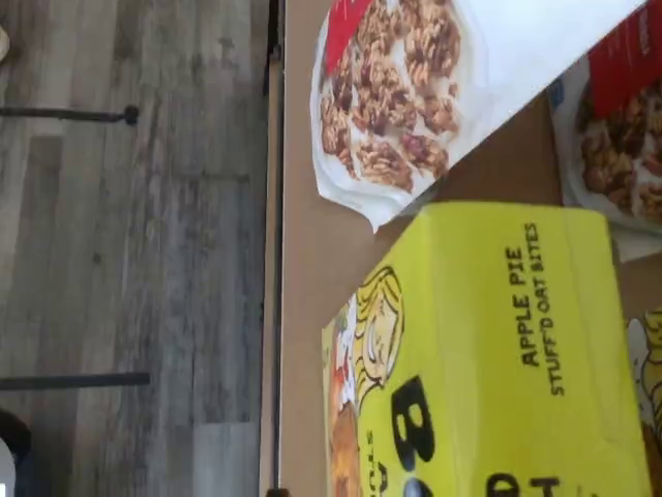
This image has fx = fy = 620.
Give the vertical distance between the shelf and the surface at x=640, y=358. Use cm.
It's 6.8cm up.
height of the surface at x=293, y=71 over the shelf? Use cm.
Its height is 0.0cm.
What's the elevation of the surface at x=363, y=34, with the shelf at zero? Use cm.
It's 8.5cm up.
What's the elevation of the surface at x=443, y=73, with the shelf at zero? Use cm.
Its height is 11.5cm.
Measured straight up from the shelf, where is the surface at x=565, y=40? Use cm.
It's 15.9cm up.
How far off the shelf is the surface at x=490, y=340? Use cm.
It's 15.1cm up.
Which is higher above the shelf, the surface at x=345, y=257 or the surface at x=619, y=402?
The surface at x=619, y=402 is higher.
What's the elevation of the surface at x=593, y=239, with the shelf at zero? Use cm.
Its height is 14.9cm.
